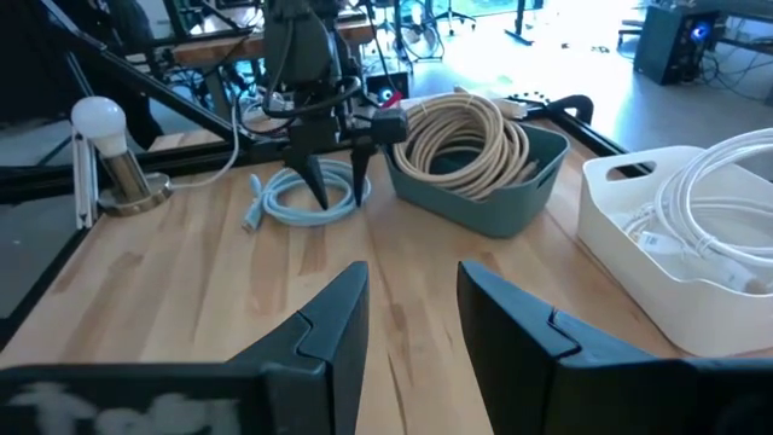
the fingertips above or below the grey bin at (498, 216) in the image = below
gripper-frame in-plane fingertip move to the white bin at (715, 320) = right 23cm, then down 12cm
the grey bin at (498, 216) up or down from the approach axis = down
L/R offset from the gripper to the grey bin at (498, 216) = right 11cm
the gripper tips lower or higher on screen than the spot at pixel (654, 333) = higher
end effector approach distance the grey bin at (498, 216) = 30cm
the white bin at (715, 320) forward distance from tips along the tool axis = 14cm
